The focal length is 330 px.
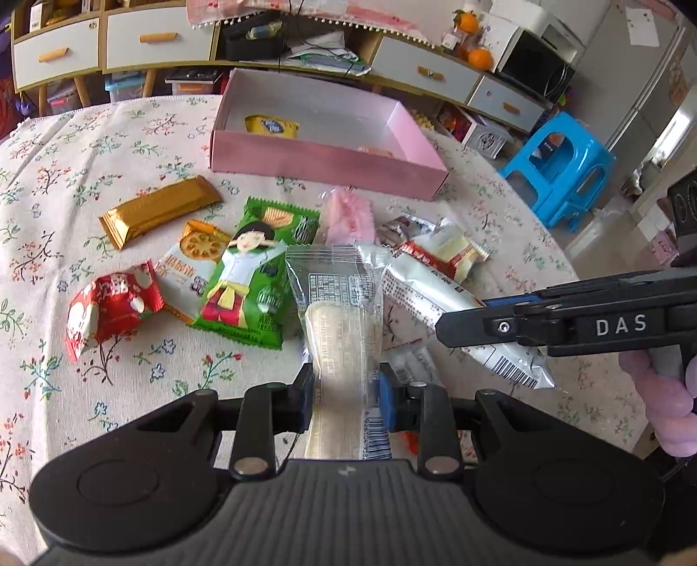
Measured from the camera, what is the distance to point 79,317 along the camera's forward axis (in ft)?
0.472

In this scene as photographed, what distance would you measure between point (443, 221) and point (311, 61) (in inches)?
35.39

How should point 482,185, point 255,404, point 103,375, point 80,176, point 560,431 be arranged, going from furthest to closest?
point 482,185 > point 80,176 > point 103,375 > point 255,404 > point 560,431

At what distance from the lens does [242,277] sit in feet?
0.573

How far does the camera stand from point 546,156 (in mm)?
1324

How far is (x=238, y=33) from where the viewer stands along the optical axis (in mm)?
707

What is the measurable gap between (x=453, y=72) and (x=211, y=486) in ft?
4.579

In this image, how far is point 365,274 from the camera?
0.520 ft

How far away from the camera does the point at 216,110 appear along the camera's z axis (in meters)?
0.343

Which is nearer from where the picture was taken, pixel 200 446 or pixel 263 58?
pixel 200 446

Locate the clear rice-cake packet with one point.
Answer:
(342,330)

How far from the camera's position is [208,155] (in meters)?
0.289

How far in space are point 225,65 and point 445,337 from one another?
1.143 meters

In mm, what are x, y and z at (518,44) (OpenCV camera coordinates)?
(696, -1011, 865)

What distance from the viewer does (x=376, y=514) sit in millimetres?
47

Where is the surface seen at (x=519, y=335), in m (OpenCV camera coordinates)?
(0.072, 0.016, 0.120)

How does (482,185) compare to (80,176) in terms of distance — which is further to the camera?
(482,185)

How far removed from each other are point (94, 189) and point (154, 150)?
8.1 cm
